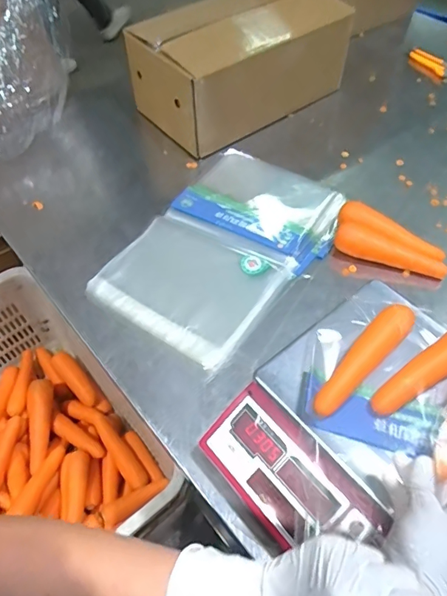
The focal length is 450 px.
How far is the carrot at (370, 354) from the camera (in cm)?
50.9
